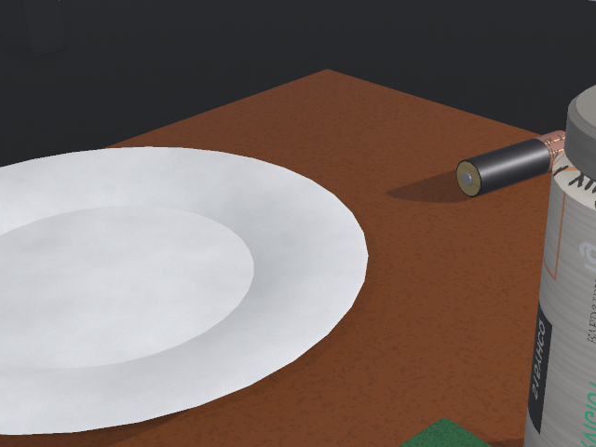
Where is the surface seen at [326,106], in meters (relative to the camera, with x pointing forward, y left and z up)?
(0.648, -0.019, 0.078)

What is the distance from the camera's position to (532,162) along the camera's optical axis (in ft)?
1.730

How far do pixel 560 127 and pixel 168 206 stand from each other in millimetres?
2361

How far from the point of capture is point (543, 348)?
0.292 meters

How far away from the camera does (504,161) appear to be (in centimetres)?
51.9

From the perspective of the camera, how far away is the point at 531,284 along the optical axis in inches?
17.47

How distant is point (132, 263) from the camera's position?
46.3 centimetres

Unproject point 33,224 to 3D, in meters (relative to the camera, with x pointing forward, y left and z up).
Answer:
(0.501, 0.137, -0.001)

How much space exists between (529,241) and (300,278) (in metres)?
0.123

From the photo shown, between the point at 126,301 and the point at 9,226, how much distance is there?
10.2 cm

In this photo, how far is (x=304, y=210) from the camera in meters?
0.488

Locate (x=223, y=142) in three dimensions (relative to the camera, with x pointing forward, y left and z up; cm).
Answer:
(59.9, 4.6, 5.0)

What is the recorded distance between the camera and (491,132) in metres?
0.601

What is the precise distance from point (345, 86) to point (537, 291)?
285 mm

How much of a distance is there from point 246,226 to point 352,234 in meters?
0.059

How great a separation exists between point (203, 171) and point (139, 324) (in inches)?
5.44

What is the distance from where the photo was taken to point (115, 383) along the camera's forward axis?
370mm

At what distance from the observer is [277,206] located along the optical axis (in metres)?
0.496
